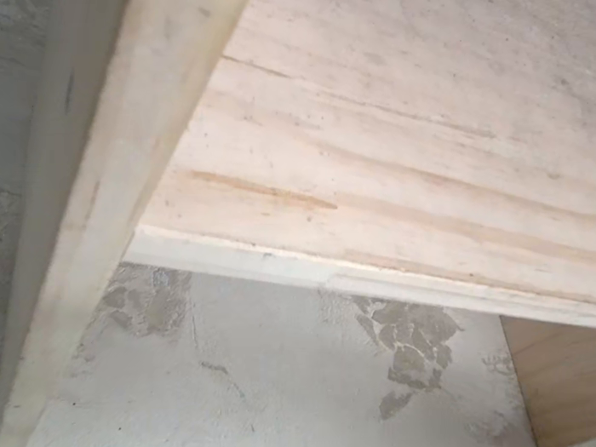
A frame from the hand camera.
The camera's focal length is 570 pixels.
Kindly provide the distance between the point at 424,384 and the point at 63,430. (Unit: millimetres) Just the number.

249

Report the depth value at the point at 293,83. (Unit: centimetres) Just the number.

16.2

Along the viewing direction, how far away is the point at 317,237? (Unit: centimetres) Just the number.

13.9

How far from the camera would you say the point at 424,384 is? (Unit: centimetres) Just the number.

41.6

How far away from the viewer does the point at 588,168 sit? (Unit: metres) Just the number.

0.225

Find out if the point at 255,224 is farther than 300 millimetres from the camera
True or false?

False.

